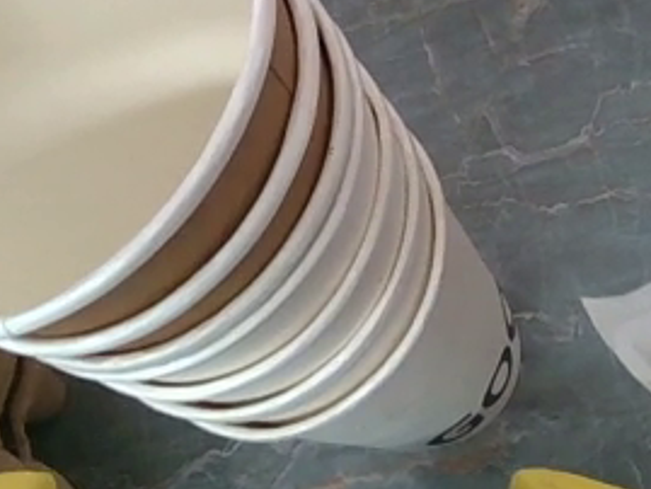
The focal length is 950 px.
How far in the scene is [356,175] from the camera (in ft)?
0.550

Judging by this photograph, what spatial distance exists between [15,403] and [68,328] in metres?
0.204

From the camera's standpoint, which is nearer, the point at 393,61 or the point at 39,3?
the point at 39,3

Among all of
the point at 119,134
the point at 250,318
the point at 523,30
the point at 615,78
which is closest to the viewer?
the point at 250,318

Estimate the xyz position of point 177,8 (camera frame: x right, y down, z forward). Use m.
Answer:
(-0.029, -0.046, 0.182)

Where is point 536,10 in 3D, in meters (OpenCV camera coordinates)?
(0.077, -0.086, 0.346)

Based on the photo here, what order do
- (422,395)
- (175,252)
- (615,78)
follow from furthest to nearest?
(615,78)
(422,395)
(175,252)

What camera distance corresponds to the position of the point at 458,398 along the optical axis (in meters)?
0.259

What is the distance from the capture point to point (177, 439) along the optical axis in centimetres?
35.6

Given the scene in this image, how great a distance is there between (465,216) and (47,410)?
0.580 feet

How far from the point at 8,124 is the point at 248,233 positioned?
0.065 meters

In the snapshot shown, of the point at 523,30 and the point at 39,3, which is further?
the point at 523,30

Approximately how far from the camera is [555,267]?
0.312 metres

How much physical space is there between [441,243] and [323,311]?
0.043m

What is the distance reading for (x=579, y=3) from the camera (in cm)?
33.9

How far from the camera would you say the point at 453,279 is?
0.735 feet

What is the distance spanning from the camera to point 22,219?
7.07 inches

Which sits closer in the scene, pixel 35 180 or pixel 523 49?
pixel 35 180

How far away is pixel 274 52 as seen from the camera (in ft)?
0.474

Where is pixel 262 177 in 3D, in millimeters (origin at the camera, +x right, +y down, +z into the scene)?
(-10, -11, 149)

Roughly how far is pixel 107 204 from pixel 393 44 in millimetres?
207

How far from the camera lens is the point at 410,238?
19.5 cm

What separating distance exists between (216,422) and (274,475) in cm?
12.7
